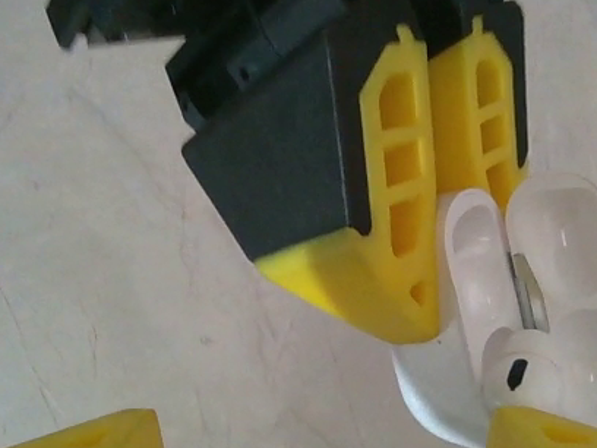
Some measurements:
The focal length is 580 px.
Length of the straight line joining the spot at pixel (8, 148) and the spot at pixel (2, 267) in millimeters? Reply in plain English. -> A string stretched from the spot at pixel (8, 148) to the spot at pixel (2, 267) would measure 82 mm.
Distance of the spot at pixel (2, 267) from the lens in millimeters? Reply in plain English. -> The distance between the lens and the spot at pixel (2, 267) is 360 mm.
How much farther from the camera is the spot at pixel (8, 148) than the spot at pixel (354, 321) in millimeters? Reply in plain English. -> The difference in camera distance, the spot at pixel (8, 148) minus the spot at pixel (354, 321), is 268 mm.
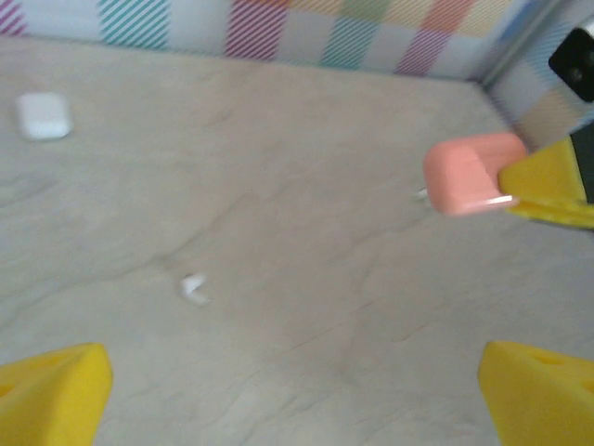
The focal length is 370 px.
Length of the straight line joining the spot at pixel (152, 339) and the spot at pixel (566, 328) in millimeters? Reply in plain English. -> A string stretched from the spot at pixel (152, 339) to the spot at pixel (566, 328) would measure 511 mm.
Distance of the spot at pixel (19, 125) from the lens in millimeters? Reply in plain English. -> The distance between the lens and the spot at pixel (19, 125) is 389 mm.
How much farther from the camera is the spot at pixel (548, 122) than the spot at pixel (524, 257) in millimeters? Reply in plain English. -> The difference in camera distance, the spot at pixel (548, 122) minus the spot at pixel (524, 257), is 208 mm.
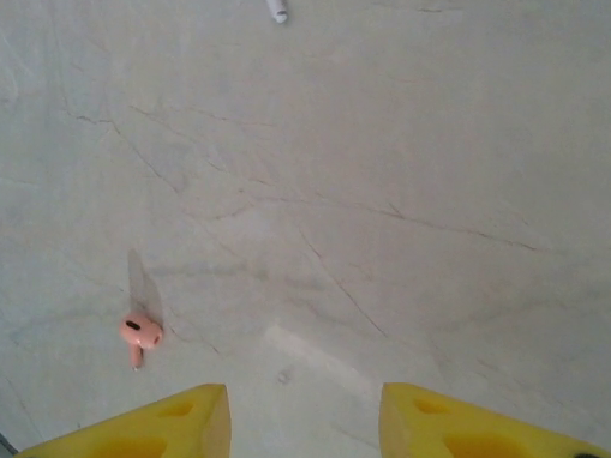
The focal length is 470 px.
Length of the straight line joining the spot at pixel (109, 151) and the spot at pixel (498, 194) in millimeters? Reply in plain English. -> A string stretched from the spot at pixel (109, 151) to the spot at pixel (498, 194) would measure 199 mm.
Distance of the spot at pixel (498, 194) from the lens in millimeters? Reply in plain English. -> The distance between the lens and the spot at pixel (498, 194) is 176 mm.
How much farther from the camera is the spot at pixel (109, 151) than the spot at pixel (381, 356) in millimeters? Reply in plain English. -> The difference in camera distance, the spot at pixel (109, 151) minus the spot at pixel (381, 356), is 57 mm.
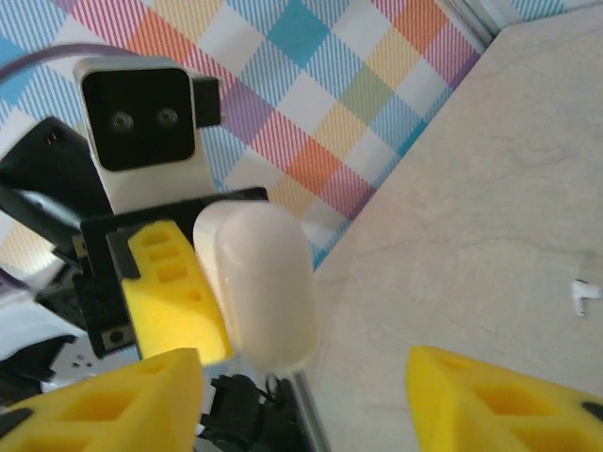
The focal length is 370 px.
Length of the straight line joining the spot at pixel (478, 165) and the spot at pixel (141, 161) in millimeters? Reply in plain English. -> A string stretched from the spot at pixel (478, 165) to the spot at pixel (141, 161) would measure 514 mm.
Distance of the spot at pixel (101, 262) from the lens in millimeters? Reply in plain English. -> The distance between the lens and the spot at pixel (101, 262) is 155 mm.
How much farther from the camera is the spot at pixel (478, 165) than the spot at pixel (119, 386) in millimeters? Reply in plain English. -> The difference in camera distance, the spot at pixel (478, 165) minus the spot at pixel (119, 386), is 472 mm.
